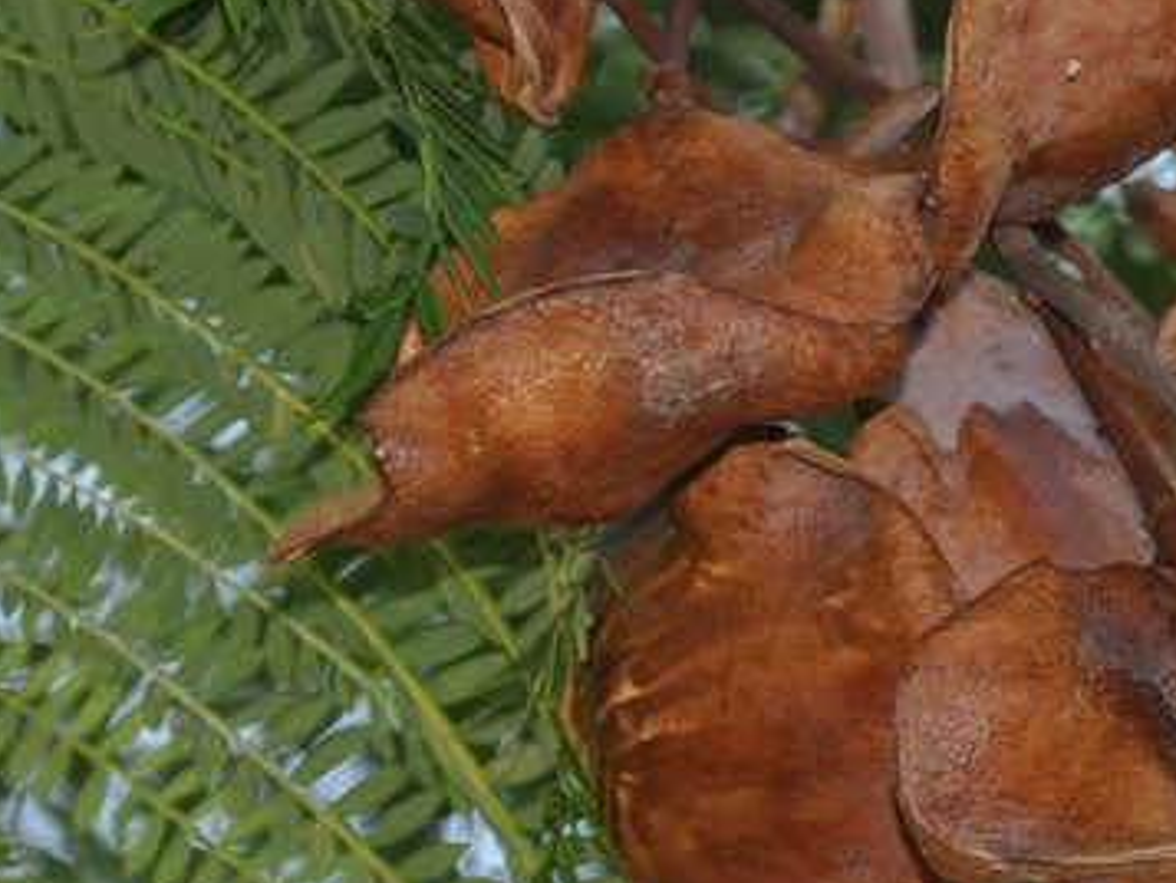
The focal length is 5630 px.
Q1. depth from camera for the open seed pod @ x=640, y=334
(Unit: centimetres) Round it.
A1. 42 centimetres

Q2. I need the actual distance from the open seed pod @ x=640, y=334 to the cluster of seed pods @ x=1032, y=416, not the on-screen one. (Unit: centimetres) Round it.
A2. 5 centimetres

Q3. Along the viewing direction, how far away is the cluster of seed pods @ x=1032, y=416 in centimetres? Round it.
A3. 45 centimetres

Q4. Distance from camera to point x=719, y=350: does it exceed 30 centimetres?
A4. yep

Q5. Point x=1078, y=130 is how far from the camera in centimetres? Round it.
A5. 43 centimetres

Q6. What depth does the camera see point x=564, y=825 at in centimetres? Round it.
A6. 45 centimetres

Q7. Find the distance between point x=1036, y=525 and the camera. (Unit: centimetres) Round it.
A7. 45 centimetres

